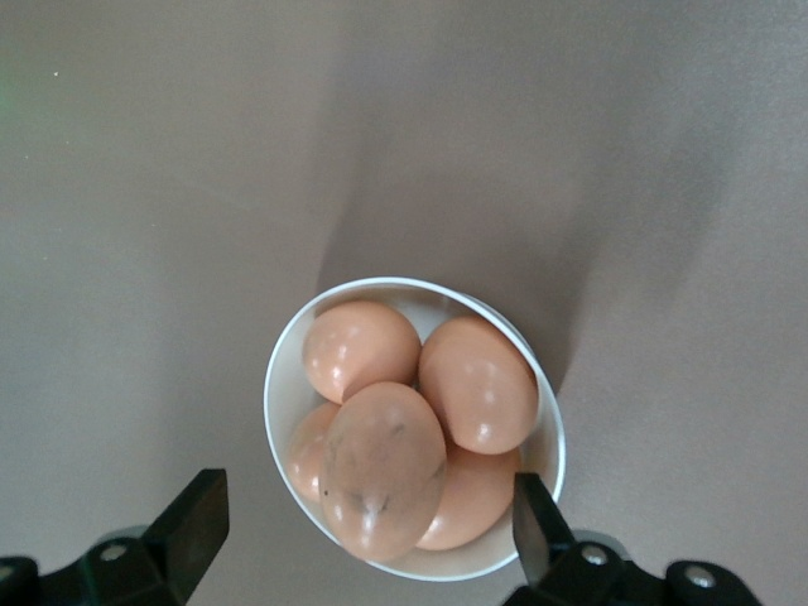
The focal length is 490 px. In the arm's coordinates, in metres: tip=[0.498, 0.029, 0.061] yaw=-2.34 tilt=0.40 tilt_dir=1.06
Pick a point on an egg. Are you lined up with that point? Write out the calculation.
Egg: at (383, 474)
Where the gripper would land: (375, 482)
Offset right in the image ~ 0.011 m
Offset up in the image ~ 0.015 m
Image right, in the arm's axes = (cos(yaw), sin(yaw)) = (cos(-2.34), sin(-2.34)) = (-0.696, -0.718)
Image up, in the arm's axes = (-sin(yaw), cos(yaw)) = (0.718, -0.696)
Move = offset right * image right + offset up * image up = 0.011 * (-0.696, -0.718) + 0.015 * (0.718, -0.696) = (0.003, -0.018) m
New position = tip + move = (0.498, 0.029) + (0.003, -0.018) = (0.501, 0.011) m
Distance to move = sqrt(0.003**2 + (-0.018)**2) = 0.018 m
Lined up (within 0.02 m)? 0.018 < 0.02, so yes
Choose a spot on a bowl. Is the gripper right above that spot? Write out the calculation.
Bowl: at (427, 303)
Where the gripper would land: (375, 482)
Offset right in the image ~ 0.008 m
Offset up in the image ~ 0.055 m
Image right, in the arm's axes = (cos(yaw), sin(yaw)) = (cos(-2.34), sin(-2.34)) = (-0.696, -0.718)
Image up, in the arm's axes = (-sin(yaw), cos(yaw)) = (0.718, -0.696)
Move = offset right * image right + offset up * image up = 0.008 * (-0.696, -0.718) + 0.055 * (0.718, -0.696) = (0.034, -0.044) m
New position = tip + move = (0.498, 0.029) + (0.034, -0.044) = (0.532, -0.015) m
Distance to move = sqrt(0.034**2 + (-0.044)**2) = 0.056 m
Lined up (within 0.02 m)? 0.056 >= 0.02, so no
